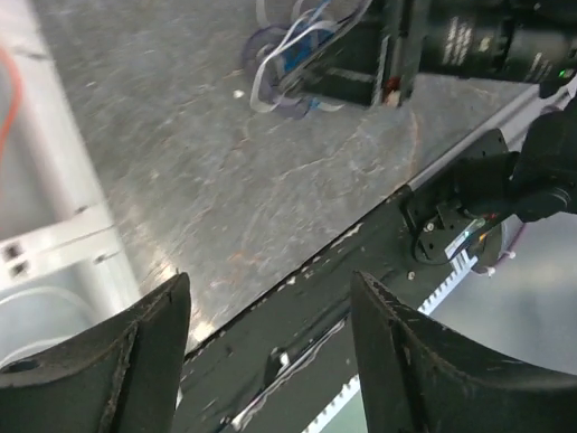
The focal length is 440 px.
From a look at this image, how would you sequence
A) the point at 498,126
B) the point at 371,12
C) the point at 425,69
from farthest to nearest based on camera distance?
the point at 498,126
the point at 425,69
the point at 371,12

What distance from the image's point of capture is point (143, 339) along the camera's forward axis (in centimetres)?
9.4

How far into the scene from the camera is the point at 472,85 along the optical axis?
0.53m

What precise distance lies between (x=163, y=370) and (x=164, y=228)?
214mm

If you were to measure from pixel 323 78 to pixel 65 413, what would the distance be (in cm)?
30.3

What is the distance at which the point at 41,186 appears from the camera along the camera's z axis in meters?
0.27

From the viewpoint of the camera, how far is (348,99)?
330 millimetres

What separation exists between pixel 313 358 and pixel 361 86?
224mm

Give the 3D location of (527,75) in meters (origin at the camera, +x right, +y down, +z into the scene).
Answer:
(0.161, -0.095, 0.301)

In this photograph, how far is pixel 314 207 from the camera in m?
0.39

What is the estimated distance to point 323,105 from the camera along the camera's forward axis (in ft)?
1.32

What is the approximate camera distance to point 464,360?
0.08 meters

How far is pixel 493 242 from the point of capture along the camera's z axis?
0.53 meters

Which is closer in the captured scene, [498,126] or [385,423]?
[385,423]

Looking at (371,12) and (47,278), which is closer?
(47,278)

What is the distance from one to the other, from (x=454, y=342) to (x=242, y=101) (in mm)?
302

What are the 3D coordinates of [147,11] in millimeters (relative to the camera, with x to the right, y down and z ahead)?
(-103, -149, 319)

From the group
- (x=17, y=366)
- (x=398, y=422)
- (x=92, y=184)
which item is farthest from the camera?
(x=92, y=184)

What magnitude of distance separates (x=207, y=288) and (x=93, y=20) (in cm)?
20.4

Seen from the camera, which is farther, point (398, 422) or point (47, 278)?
point (47, 278)

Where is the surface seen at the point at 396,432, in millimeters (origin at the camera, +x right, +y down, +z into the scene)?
(24, 47, 95)

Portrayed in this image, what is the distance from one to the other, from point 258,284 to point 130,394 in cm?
26.7

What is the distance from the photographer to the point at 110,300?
9.82 inches
